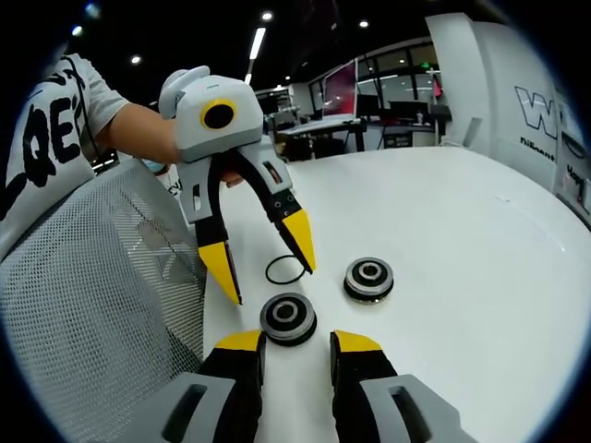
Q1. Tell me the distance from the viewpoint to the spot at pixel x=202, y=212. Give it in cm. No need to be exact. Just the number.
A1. 14

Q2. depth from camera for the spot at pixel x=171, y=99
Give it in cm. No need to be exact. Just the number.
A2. 10

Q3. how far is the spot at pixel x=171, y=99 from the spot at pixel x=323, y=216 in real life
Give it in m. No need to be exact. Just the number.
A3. 0.24

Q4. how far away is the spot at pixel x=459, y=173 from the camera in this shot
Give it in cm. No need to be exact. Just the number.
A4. 38

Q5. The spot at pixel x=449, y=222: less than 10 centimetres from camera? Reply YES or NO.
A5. NO

